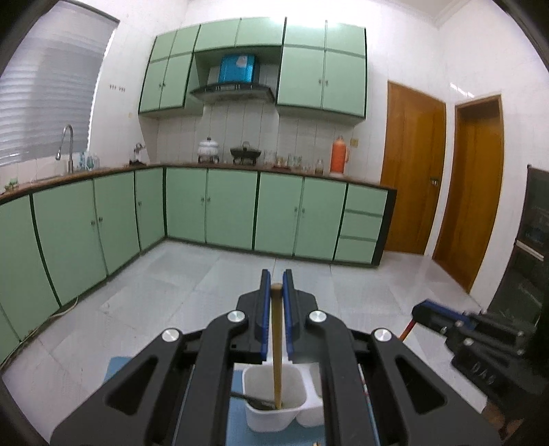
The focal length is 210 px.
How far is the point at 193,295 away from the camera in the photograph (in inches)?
48.24

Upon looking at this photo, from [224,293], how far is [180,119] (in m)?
2.055

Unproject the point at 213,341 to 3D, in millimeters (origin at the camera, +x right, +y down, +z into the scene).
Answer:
(-22, 41, 64)

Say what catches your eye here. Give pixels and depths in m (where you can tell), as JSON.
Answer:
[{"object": "wooden stick", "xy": [277, 343]}, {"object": "metal spoon", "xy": [245, 398], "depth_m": 0.156}, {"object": "white utensil holder", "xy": [271, 417]}]

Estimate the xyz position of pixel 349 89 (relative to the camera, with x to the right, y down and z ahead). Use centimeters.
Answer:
(62.6, -116.5, 146.6)

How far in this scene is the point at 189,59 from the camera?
1.494 meters

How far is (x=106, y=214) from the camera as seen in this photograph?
108.6cm

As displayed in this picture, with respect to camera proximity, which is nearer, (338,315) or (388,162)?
(338,315)

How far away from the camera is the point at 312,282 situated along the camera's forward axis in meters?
1.555

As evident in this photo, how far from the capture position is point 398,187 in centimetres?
209.3

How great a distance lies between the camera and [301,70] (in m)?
1.461

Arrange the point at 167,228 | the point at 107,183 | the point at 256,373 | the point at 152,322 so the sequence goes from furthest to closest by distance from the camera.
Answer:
the point at 167,228, the point at 107,183, the point at 152,322, the point at 256,373

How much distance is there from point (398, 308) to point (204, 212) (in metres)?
1.786

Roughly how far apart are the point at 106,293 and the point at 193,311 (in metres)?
0.652

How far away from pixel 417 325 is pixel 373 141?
1.834 m

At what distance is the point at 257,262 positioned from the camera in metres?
1.785

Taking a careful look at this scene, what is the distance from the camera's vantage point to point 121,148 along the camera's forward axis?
1.610 metres

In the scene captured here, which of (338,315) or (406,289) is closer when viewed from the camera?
(338,315)
